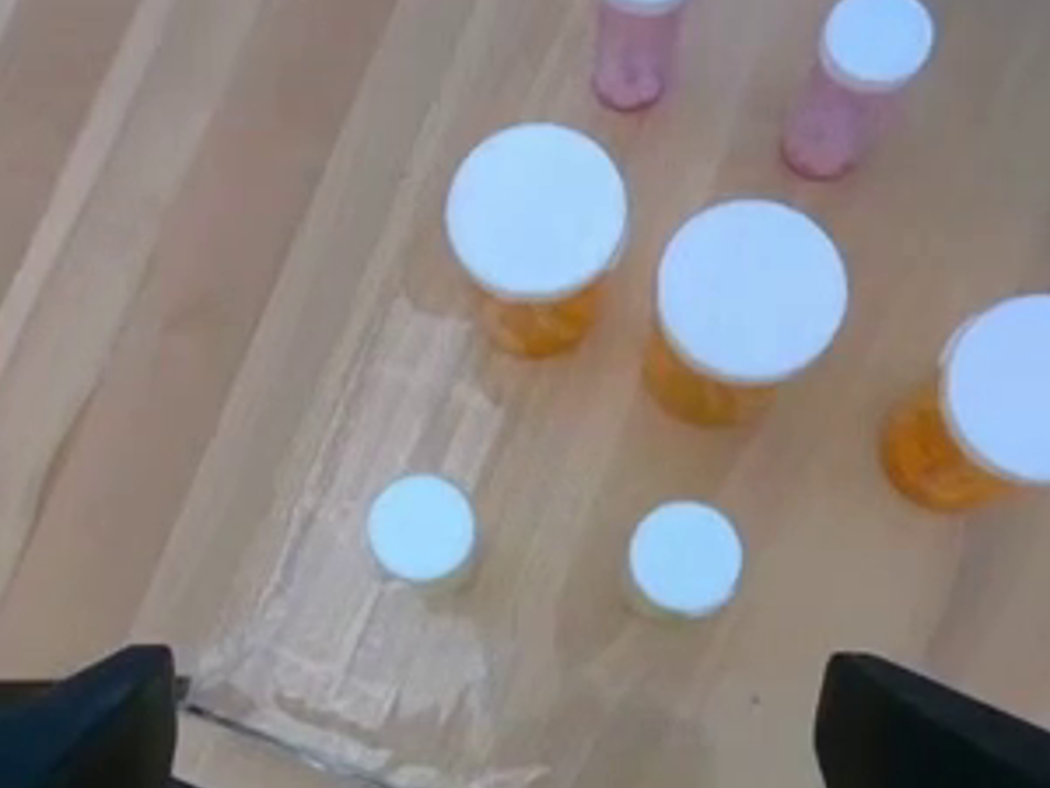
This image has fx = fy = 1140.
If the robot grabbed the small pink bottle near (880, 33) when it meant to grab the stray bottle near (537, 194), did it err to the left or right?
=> right
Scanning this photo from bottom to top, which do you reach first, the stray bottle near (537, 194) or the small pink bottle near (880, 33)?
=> the stray bottle
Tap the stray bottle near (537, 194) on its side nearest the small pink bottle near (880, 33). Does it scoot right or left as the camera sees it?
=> left
